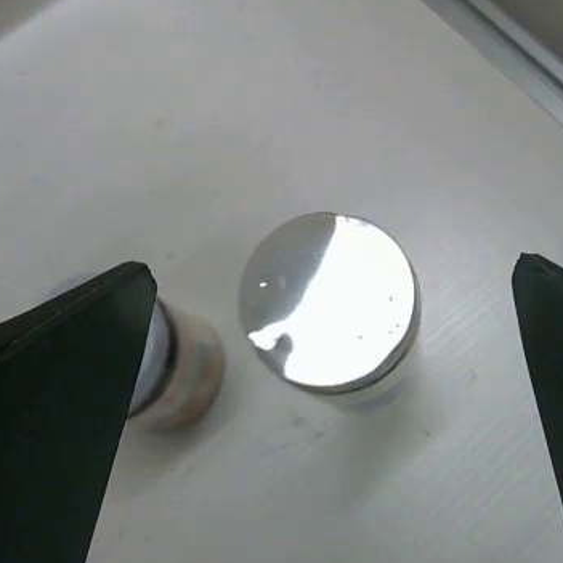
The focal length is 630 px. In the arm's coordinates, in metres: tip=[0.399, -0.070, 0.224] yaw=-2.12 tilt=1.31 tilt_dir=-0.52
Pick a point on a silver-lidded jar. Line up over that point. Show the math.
Silver-lidded jar: at (329, 294)
Going straight down, the gripper lands at: (359, 324)
Gap right in the picture ≈ -0.009 m
Gap up in the picture ≈ 0.010 m
Picture right, in the arm's axes = (cos(yaw), sin(yaw)) = (cos(-2.12), sin(-2.12)) = (-0.522, -0.853)
Picture up, in the arm's axes = (-sin(yaw), cos(yaw)) = (0.853, -0.522)
Move = gap right × picture right + gap up × picture up = -0.009 × (-0.522, -0.853) + 0.010 × (0.853, -0.522) = (0.013, 0.002) m
Goal = tip + move = (0.399, -0.070) + (0.013, 0.002) = (0.412, -0.068) m
Length of the move = √(0.013² + 0.002²) = 0.013 m
Lined up before the move (within 0.02 m)? 0.013 < 0.02, so yes
